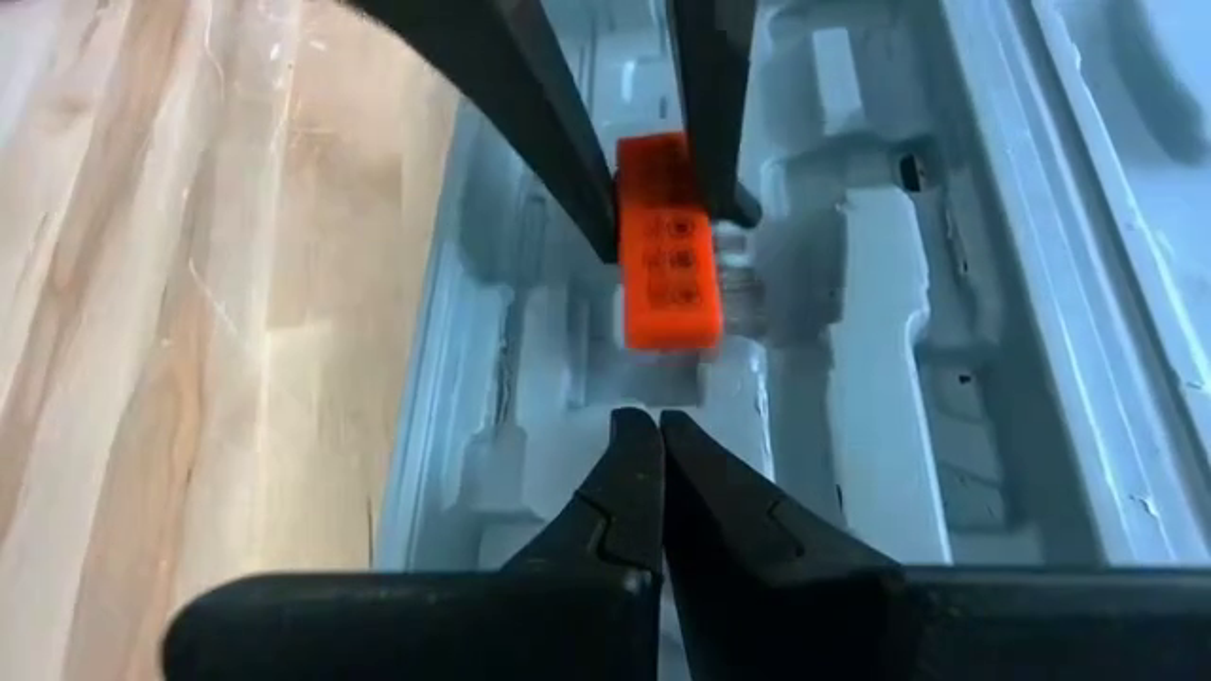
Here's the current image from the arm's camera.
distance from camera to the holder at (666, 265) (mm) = 113
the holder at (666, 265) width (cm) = 1.7
